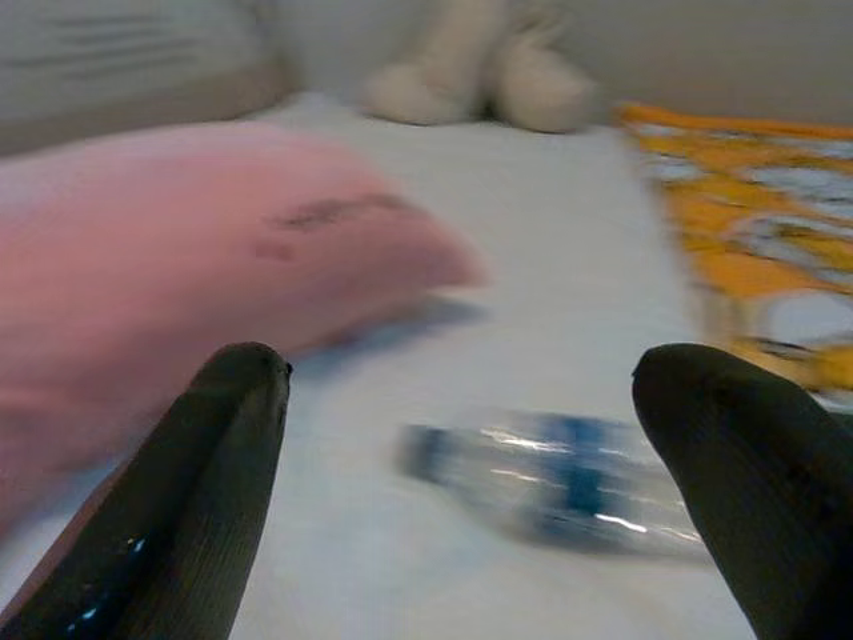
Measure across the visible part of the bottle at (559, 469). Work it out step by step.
True size: about 6.3 cm
Opposite edges: (551, 543), (565, 417)
Apparent size = sqrt((565 - 551)^2 + (543 - 417)^2) = 127 px
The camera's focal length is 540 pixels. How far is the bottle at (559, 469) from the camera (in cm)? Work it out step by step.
Depth = focal length * true size / apparent size = 540 * 6.3 / 127 = 26.8 cm
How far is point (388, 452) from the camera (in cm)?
31.1
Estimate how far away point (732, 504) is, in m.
0.075
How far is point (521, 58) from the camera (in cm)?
97.3
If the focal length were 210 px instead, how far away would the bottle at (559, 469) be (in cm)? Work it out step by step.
Depth = focal length * true size / apparent size = 210 * 6.3 / 127 = 10.4 cm
